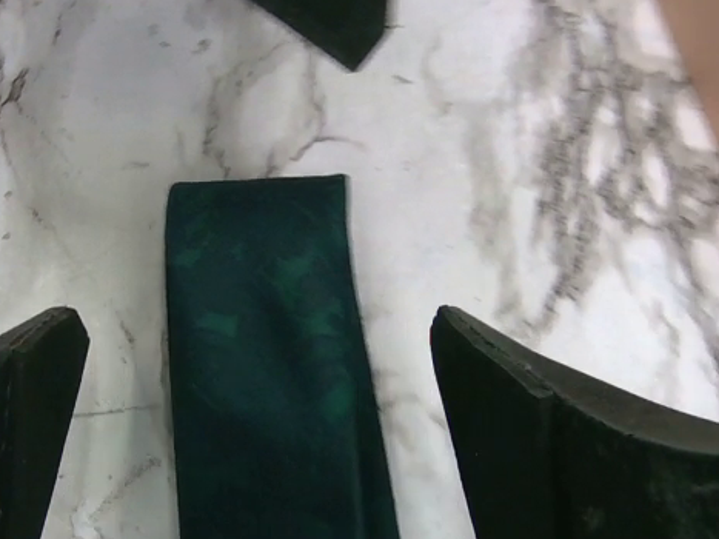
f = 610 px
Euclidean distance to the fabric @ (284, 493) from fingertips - 4.1 cm
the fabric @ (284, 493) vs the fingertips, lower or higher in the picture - lower
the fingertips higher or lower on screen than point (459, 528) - higher
